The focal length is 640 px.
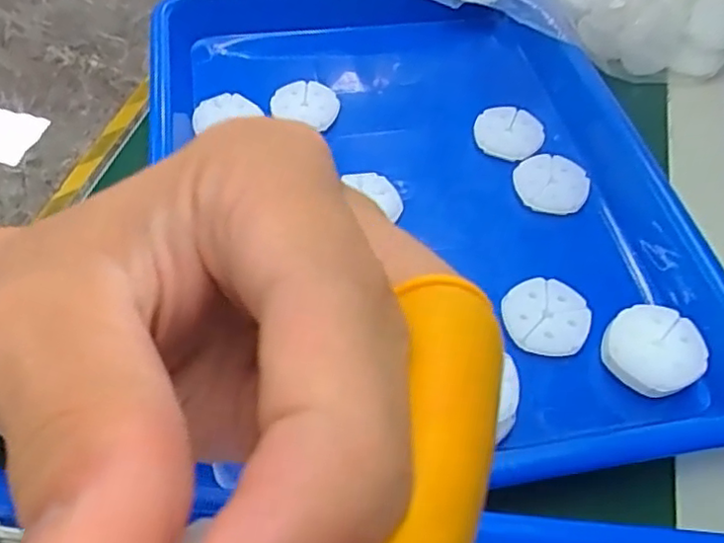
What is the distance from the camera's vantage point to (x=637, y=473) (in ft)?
0.833

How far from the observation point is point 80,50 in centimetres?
150.9

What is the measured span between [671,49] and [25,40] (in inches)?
60.78

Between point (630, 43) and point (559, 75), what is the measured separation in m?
0.056

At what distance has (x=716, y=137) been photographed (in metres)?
0.430

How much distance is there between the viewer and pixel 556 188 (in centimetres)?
32.8

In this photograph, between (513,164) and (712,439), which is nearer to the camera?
(712,439)

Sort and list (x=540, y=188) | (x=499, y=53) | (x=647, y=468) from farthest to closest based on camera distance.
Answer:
(x=499, y=53)
(x=540, y=188)
(x=647, y=468)

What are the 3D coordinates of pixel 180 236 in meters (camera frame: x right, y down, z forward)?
(-0.029, -0.006, 0.103)

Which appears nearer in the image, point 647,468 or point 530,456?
point 530,456

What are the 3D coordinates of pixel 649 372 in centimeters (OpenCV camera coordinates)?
(11.7, 4.1, 26.1)

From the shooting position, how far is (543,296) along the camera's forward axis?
0.939 ft

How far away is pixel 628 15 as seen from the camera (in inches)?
14.52

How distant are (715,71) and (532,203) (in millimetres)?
172

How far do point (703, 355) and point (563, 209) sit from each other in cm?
9.8

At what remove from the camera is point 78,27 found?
5.053 feet

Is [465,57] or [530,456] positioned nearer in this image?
[530,456]

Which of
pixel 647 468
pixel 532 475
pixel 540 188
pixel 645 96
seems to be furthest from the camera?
pixel 645 96

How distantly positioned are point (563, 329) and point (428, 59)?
0.251 m

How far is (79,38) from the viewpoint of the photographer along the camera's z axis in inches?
59.80

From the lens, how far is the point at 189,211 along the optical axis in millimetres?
104

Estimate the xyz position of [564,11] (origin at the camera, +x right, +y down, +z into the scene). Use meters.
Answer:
(0.124, -0.159, 0.394)

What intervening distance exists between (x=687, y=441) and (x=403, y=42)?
1.027ft
